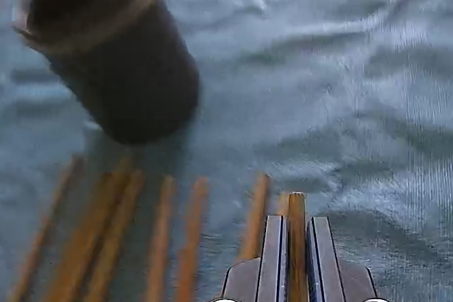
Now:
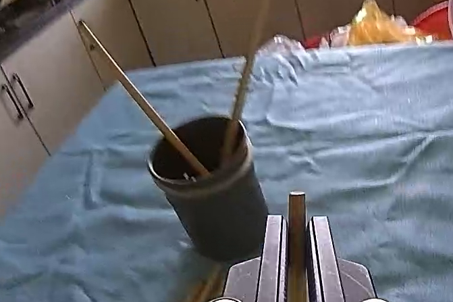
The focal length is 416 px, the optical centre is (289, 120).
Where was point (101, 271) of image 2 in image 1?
[0, 173]
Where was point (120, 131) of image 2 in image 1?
out of view
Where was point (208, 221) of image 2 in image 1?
[100, 88]
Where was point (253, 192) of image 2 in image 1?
[164, 41]
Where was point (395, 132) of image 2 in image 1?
out of view
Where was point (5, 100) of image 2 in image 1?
out of view
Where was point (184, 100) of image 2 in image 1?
out of view
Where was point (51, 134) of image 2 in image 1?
hidden
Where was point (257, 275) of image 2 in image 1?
on the gripper
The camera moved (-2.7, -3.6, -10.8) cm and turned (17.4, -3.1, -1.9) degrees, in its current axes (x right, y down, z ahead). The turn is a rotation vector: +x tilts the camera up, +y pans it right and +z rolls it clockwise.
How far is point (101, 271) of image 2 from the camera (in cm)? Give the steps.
Match in image 1: (0, 173)
Lens distortion: too large to triangulate
Depth by eye ≈ 35.5 cm
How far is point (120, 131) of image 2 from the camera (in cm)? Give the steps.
Match in image 1: out of view, so can't triangulate
Depth by eye ≈ 56.0 cm
